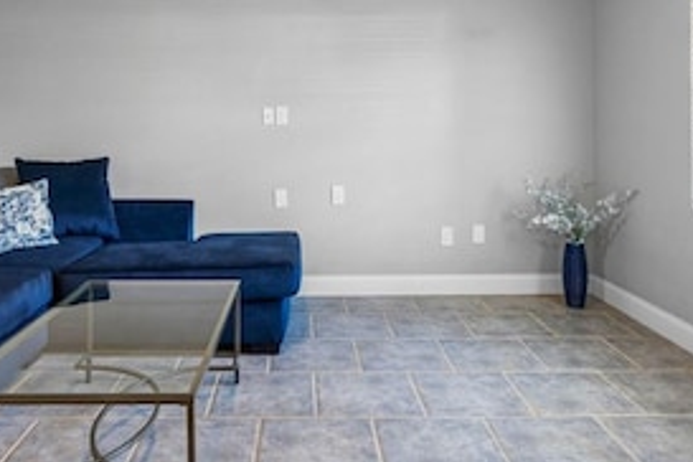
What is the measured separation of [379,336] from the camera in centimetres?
414

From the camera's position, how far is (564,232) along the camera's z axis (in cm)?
480

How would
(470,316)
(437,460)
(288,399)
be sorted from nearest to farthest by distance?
(437,460)
(288,399)
(470,316)

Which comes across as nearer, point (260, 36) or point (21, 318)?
point (21, 318)

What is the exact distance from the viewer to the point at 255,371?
351 cm

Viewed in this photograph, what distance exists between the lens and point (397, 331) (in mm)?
4235

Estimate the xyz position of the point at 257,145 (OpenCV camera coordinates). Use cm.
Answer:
(-65, -62, 491)

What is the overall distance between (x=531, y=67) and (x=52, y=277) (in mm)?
3426

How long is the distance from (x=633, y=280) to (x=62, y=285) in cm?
335

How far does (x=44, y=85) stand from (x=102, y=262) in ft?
5.94

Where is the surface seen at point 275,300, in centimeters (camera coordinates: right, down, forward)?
(-39, 34, 375)

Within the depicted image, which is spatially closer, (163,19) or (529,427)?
(529,427)

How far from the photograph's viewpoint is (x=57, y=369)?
2.27 metres

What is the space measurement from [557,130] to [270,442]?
322cm

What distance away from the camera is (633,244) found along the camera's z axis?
451 centimetres

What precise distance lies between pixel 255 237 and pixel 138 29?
1.76 metres

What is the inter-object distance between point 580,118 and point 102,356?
3.69 m

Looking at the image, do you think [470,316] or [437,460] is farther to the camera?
[470,316]

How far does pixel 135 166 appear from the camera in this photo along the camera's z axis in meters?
4.87

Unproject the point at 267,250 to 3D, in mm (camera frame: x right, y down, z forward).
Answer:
(-454, 82, 3944)

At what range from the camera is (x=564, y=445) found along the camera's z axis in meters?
2.82

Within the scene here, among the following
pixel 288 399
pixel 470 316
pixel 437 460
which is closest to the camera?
pixel 437 460

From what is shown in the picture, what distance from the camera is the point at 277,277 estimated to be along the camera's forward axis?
3.73 metres
